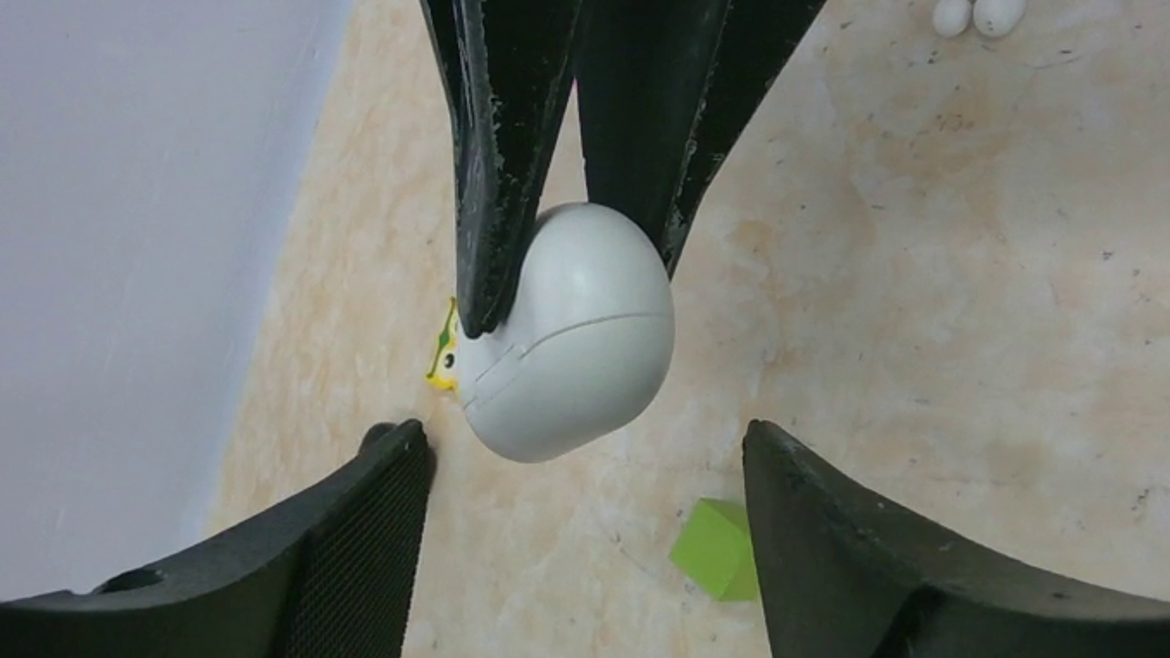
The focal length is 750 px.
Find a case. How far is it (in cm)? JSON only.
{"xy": [569, 347], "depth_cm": 11.5}
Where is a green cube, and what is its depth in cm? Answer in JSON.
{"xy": [719, 548], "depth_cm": 24.8}
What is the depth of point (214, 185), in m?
0.577
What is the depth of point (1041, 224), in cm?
22.7
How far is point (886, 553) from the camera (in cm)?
8.6
